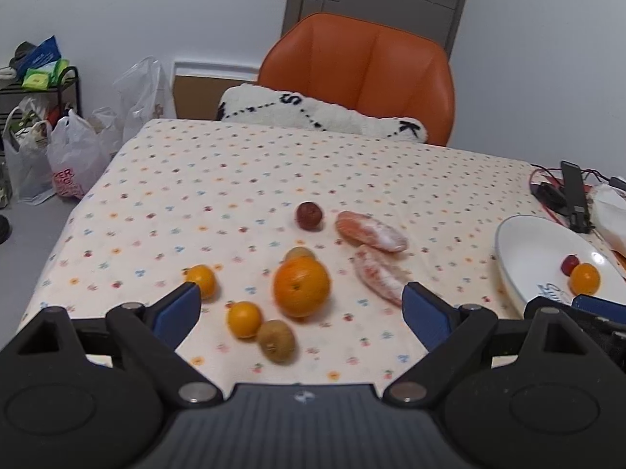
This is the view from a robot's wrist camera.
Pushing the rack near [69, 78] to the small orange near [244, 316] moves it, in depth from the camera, closer
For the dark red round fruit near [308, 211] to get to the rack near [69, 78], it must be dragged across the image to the left.
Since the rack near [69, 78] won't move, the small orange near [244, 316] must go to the left in the image to meet it.
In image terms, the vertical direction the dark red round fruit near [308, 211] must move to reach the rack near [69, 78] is up.
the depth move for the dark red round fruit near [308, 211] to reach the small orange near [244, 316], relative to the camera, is closer
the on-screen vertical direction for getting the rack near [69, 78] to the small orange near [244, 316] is down
